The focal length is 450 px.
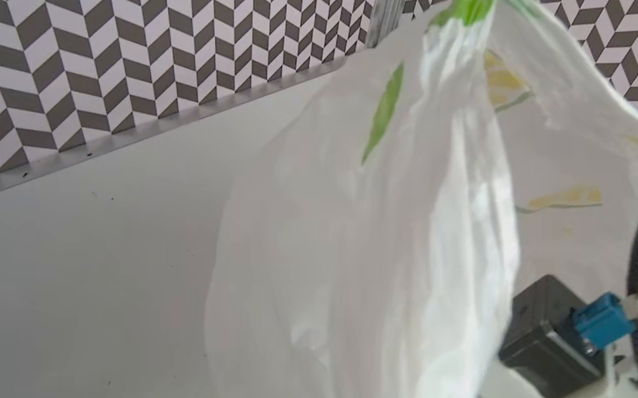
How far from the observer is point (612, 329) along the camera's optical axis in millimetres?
136

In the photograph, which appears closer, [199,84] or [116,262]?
[116,262]

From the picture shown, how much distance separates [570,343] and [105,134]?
484mm

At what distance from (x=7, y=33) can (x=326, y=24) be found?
0.35 meters

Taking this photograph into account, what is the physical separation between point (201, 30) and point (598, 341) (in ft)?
1.55

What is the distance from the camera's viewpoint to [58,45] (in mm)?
428

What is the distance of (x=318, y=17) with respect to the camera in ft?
2.00

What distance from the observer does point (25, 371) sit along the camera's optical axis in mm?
353

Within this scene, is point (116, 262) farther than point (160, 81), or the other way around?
point (160, 81)

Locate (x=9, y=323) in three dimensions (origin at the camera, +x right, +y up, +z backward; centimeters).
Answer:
(-22.0, -8.7, -37.4)

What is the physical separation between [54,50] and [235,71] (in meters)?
0.19

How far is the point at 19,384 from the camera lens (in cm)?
34.7

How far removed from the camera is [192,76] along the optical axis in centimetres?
53.5

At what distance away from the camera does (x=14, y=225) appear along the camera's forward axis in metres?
0.42

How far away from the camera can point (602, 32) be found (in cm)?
48.6

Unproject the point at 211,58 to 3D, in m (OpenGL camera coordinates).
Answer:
(-0.113, 0.147, -0.537)
